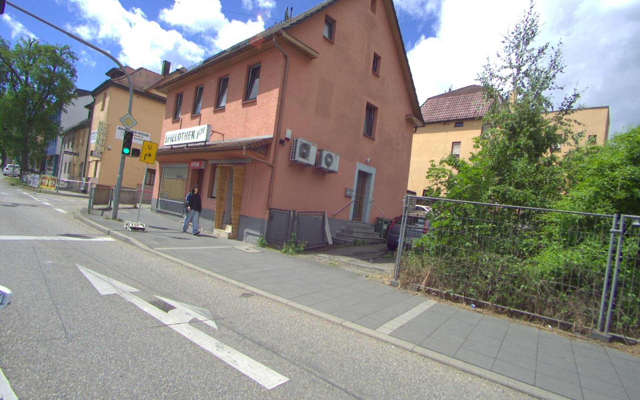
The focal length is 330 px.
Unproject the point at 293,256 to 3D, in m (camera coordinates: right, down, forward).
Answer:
(-0.80, 1.31, 9.41)

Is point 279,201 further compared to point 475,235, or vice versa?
point 279,201

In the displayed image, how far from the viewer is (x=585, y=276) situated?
573cm

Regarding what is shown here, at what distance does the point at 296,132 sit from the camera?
1131 cm

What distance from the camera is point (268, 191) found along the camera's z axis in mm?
10643

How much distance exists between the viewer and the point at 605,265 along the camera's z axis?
215 inches

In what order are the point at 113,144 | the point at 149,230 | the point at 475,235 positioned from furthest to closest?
the point at 113,144, the point at 149,230, the point at 475,235

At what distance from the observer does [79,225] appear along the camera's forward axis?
10440 millimetres

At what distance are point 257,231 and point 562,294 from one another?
316 inches

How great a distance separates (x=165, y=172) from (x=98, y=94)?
57.0 feet

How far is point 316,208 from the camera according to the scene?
40.3ft

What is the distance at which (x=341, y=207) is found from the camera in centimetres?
1327

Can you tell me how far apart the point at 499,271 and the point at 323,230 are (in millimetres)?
6242

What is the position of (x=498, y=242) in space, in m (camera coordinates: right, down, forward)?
(4.13, 0.75, 7.69)

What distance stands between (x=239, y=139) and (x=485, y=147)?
805cm

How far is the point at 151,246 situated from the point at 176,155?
6982 millimetres

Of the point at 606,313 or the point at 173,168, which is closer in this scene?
the point at 606,313

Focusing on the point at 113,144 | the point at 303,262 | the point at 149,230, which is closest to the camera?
the point at 303,262

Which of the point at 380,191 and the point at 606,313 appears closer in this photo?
the point at 606,313

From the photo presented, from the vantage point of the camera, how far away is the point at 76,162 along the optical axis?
3194 centimetres

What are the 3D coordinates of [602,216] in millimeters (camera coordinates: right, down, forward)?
(4560, 125, 5330)

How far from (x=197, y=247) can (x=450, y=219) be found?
6485mm

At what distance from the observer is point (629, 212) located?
5.82m
